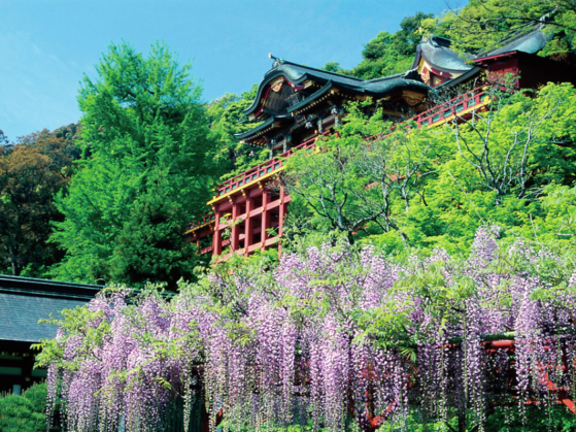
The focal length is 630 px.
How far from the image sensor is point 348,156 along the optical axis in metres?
16.0

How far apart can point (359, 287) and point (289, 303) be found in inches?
35.3

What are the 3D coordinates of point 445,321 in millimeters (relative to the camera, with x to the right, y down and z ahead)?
(1598, 1065, 6370)

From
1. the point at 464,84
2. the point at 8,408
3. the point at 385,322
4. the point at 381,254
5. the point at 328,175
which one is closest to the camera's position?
the point at 385,322

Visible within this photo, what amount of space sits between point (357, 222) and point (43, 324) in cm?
759

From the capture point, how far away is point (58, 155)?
38436 mm

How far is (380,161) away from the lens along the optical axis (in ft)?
49.7

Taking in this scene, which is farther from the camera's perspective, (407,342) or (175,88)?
(175,88)

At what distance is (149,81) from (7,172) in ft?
40.8

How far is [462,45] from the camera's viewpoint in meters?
18.8

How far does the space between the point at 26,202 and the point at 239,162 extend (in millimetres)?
12206

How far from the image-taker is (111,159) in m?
23.6

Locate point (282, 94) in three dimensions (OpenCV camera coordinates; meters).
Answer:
(-0.24, -5.78, 29.80)

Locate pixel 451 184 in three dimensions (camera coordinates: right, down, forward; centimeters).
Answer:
(355, -69, 1361)

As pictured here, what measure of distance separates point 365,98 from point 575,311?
19280mm

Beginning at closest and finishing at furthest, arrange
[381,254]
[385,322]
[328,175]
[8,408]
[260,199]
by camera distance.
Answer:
[385,322] → [381,254] → [8,408] → [328,175] → [260,199]

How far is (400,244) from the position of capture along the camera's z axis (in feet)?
42.0

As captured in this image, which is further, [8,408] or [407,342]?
[8,408]

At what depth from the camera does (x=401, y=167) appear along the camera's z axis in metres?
15.3

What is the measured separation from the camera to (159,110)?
24.0 m

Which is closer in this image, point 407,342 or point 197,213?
point 407,342

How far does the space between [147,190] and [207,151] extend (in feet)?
12.5

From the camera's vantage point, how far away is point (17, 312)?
1383 cm
